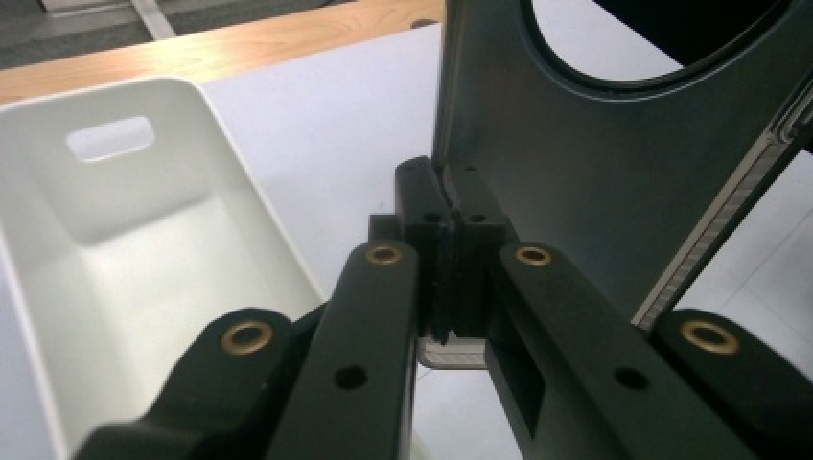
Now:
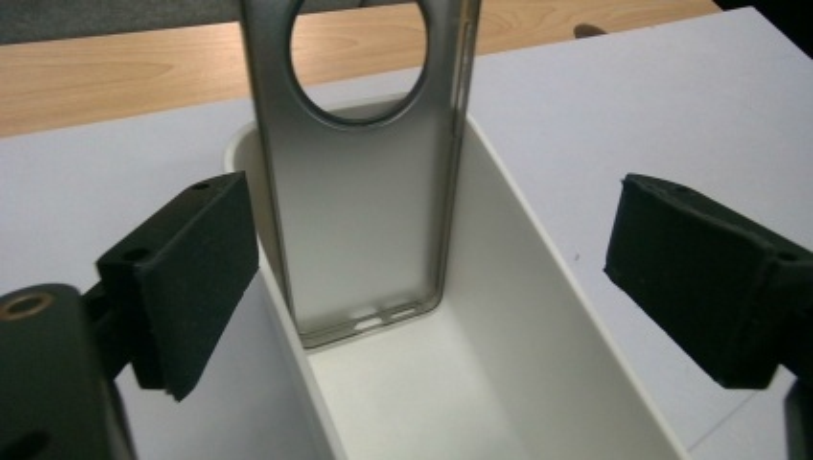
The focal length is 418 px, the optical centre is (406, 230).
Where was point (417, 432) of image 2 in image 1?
hidden
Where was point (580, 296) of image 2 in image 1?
[265, 199]
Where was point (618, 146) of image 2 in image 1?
[433, 113]
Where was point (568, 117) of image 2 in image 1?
[387, 95]
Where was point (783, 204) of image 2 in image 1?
hidden
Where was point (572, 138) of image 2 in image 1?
[389, 111]
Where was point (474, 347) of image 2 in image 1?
[270, 281]
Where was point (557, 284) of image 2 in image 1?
[258, 197]
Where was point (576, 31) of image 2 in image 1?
[412, 25]
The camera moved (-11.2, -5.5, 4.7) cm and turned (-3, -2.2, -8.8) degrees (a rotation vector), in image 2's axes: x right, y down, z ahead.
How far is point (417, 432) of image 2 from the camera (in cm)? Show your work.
In image 1: hidden, so can't triangulate
Estimated depth ≈ 19.4 cm
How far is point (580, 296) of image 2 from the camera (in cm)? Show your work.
In image 1: (265, 199)
Lens distortion: small
With the camera's turn undone = (265, 199) rotated by (3, 2.2, 8.8) degrees = (290, 158)
Parallax in x = 290 − 580 = -290 px
Pixels from centre = 290 − 406 = -116 px
Depth = (focal length × move right − pixels from centre × move ahead) ÷ parallax = (418 × (-11.2) − (-116) × 4.7) ÷ (-290) = (-4681.6 − (-545.2)) ÷ (-290) = -4136.4 ÷ (-290) = 14.3 cm
